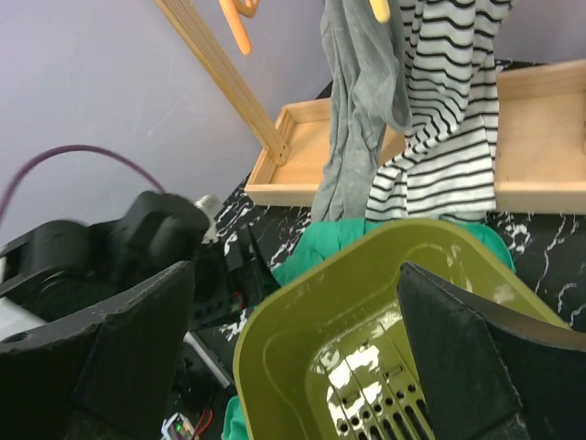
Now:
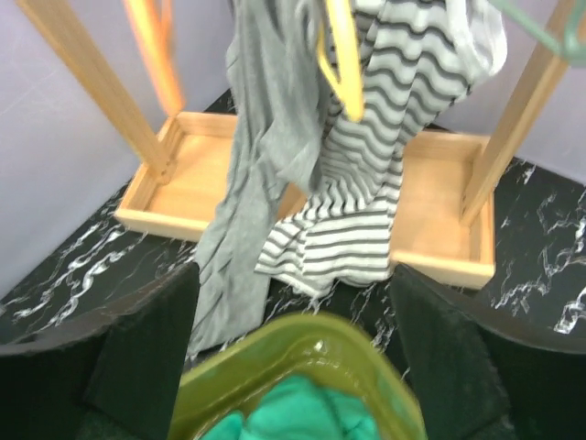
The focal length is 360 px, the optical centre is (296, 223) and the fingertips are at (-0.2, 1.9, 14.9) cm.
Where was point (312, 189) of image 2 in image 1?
[403, 121]
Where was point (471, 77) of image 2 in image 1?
out of view
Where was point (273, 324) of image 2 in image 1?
[375, 231]
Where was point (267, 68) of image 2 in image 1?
[348, 15]
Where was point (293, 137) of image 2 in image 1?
[375, 72]
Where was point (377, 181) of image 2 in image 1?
[463, 94]
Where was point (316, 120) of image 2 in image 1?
[390, 50]
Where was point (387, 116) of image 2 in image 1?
[458, 21]
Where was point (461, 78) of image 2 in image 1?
out of view
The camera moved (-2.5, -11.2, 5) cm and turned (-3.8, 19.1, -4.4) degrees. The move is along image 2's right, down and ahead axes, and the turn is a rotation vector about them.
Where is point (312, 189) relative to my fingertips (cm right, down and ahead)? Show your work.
In image 1: (403, 121)
Lens distortion: small
Corrected for the turn = (403, 121) rotated by (3.8, -19.1, 4.4) degrees = (289, 104)
Disparity in y = 104 - 189 = -85 px
Pixels from centre = 104 - 223 = -119 px
Depth = (focal length * move down - pixels from centre * move ahead) / disparity = (360 * (-11.2) - (-119) * 5) / (-85) = (-4032 - (-595)) / (-85) = -3437 / (-85) = 40.4 cm
Right of the camera = (x - centre x) * depth / focal length = (312 - 296) * 40.4 / 360 = 1.8 cm
Down from the camera = (y - centre y) * depth / focal length = (189 - 223) * 40.4 / 360 = -3.8 cm
From the fingertips = (right, down, depth) - fingertips = (1.8, -3.8, 40.4) - (-0.2, 1.9, 14.9) = (2.0, -5.7, 25.5) cm
Between the fingers? no
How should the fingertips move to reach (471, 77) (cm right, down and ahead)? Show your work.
In image 1: out of view, so can't triangulate
Estimated depth ~ 23.9 cm
Right of the camera = (x - centre x) * depth / focal length = (471 - 296) * 23.9 / 360 = 11.6 cm
Down from the camera = (y - centre y) * depth / focal length = (77 - 223) * 23.9 / 360 = -9.7 cm
From the fingertips = (right, down, depth) - fingertips = (11.6, -9.7, 23.9) - (-0.2, 1.9, 14.9) = (11.8, -11.6, 9.0) cm
Between the fingers? no
